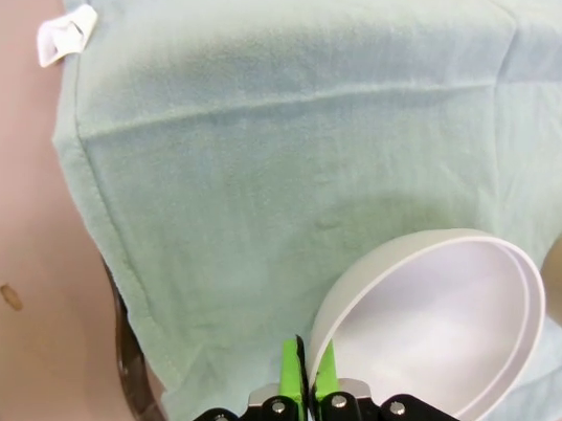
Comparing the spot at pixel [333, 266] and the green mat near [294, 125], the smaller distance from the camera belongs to the green mat near [294, 125].
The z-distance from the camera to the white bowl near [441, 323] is 0.162 metres.
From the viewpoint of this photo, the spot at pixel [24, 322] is 0.163 metres away.
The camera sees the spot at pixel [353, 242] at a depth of 0.174 metres.
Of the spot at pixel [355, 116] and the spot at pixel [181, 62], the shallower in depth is the spot at pixel [181, 62].
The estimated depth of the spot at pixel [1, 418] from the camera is 0.176 metres.
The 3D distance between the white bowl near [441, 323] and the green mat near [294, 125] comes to 0.112 metres.
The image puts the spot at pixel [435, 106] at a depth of 0.157 metres.
